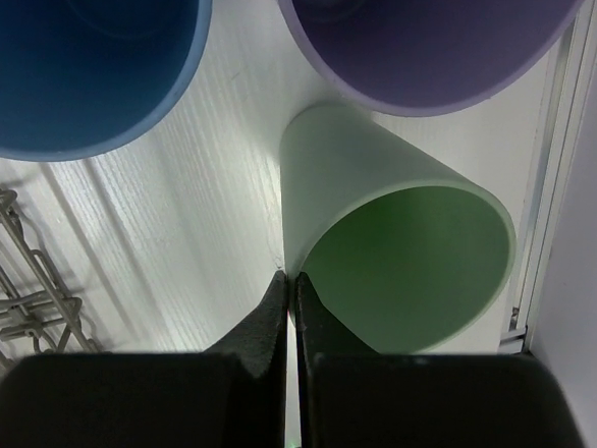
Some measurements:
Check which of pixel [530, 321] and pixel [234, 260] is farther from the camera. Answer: Pixel [530, 321]
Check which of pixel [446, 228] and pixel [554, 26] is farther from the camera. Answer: Pixel [446, 228]
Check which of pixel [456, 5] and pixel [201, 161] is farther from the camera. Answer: Pixel [201, 161]
